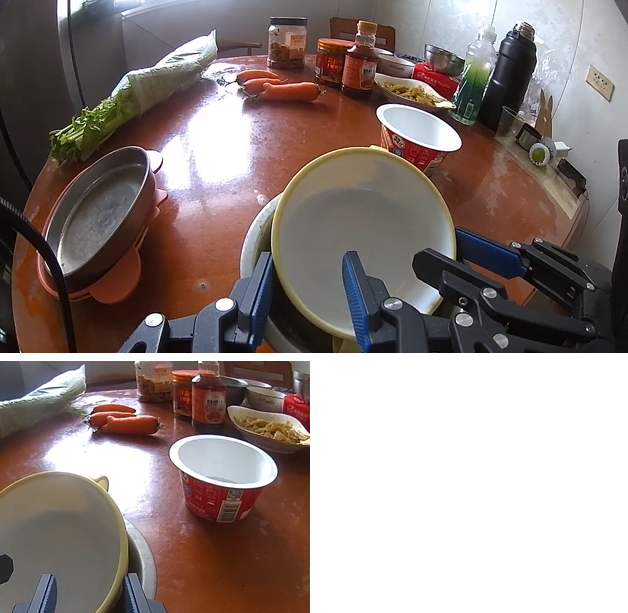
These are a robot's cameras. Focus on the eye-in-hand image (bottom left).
Input: please estimate depth for the spot at pixel <293, 464>
Roughly is fine.
Output: 35 centimetres
Input: please estimate depth for the metal basin at <138, 559>
Roughly is fine.
Output: 14 centimetres
Input: please estimate depth for the tabletop at <276, 563>
Roughly is fine.
Output: 19 centimetres
